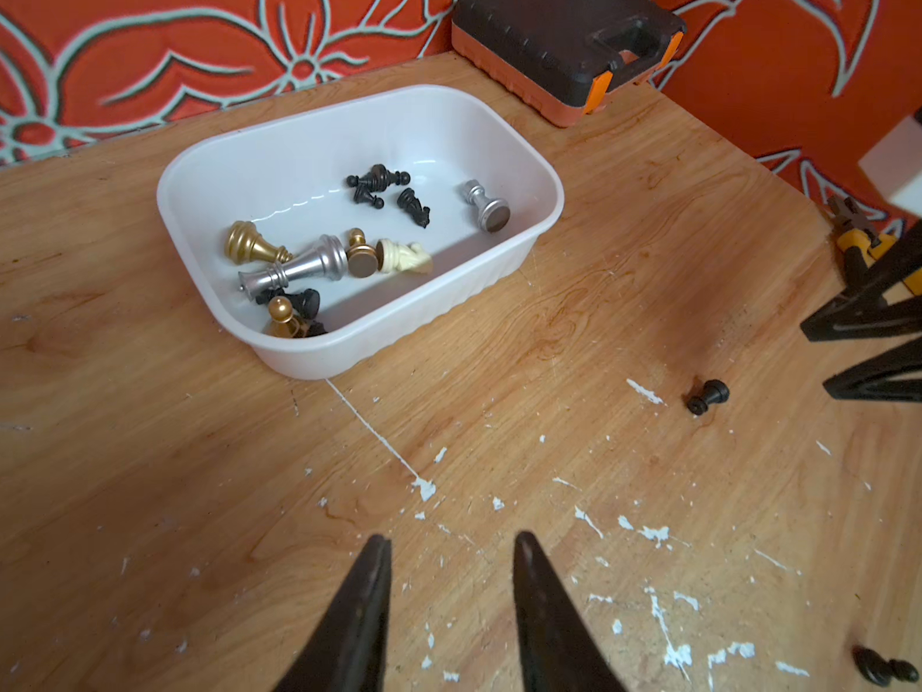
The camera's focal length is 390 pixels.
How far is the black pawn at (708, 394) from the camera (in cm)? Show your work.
Real size ≈ 3.2 cm
Edge pixels: (687, 407), (726, 385)
Apparent size = √((726 − 687)² + (407 − 385)²) = 45 px
Distance from the camera = focal length × real size ÷ apparent size = 390 × 3.2 ÷ 45 = 27.7 cm
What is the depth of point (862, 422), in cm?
31.0
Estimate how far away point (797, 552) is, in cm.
25.0
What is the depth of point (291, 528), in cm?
20.9
